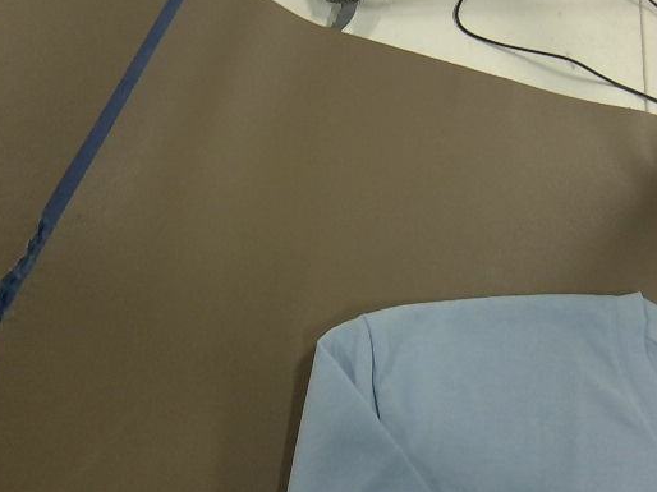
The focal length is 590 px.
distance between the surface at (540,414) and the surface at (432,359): 60 mm
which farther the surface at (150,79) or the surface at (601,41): the surface at (601,41)
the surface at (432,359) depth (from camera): 305 mm
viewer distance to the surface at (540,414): 299 mm
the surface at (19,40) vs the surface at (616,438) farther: the surface at (19,40)
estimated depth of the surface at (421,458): 280 mm
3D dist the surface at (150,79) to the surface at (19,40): 85 mm
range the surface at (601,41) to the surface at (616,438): 466 mm
